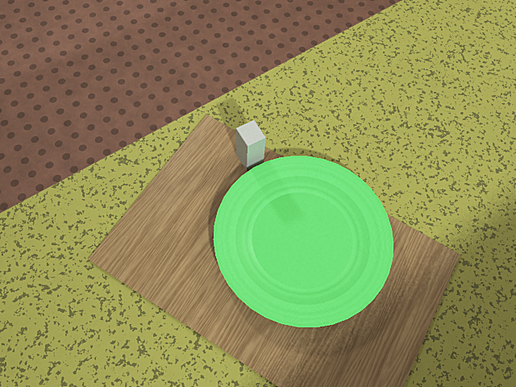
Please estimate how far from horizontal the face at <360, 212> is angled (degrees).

18°

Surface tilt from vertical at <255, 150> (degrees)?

0°

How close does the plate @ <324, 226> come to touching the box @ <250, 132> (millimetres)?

8 millimetres

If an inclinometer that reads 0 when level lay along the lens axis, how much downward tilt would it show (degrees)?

65°

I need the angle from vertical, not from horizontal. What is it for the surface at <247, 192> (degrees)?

72°

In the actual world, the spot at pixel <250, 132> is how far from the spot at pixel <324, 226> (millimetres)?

153 millimetres

